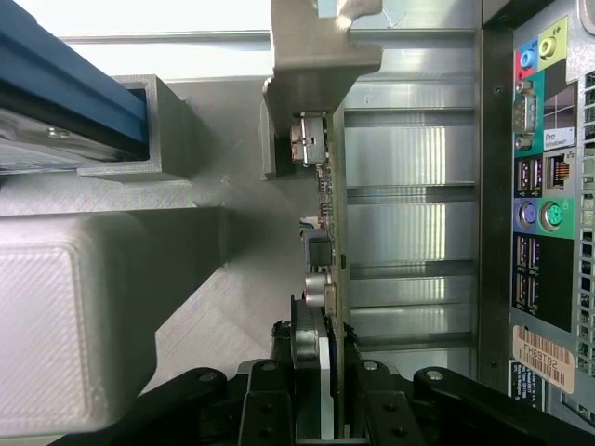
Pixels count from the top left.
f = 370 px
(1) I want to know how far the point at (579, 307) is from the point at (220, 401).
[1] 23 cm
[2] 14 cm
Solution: 2
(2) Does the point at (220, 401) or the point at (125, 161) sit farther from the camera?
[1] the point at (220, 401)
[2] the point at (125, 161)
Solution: 2
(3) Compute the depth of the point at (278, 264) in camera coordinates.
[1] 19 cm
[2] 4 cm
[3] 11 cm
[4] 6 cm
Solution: 1
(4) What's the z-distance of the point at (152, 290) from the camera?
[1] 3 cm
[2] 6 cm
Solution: 2
